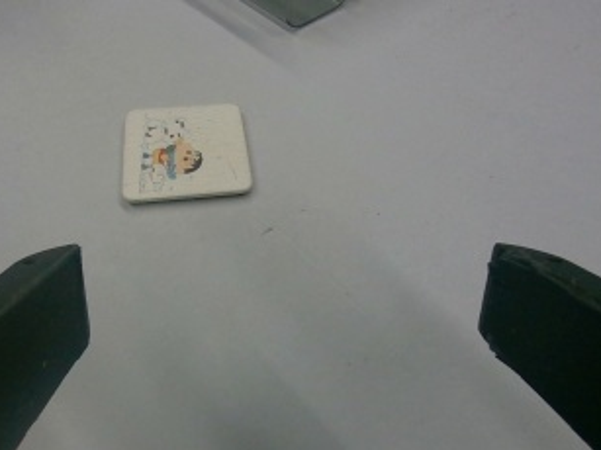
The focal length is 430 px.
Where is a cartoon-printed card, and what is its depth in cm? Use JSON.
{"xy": [184, 151], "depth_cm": 20.0}
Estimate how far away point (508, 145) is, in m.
0.212
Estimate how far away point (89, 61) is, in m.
0.245
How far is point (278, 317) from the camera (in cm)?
16.3
